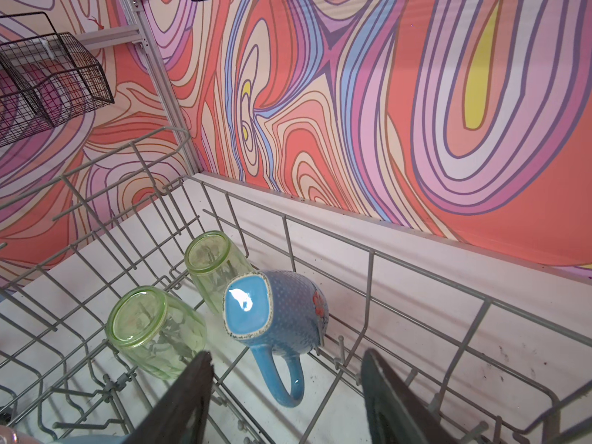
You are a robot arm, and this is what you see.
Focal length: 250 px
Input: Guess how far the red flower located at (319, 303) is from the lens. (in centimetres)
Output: 25.6 centimetres
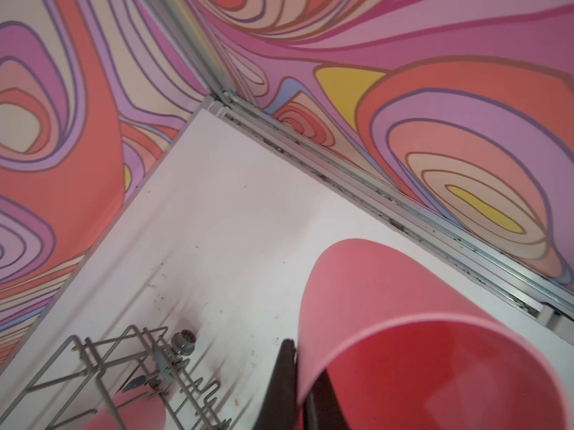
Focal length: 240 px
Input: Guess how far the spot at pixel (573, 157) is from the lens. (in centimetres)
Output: 15.9 centimetres
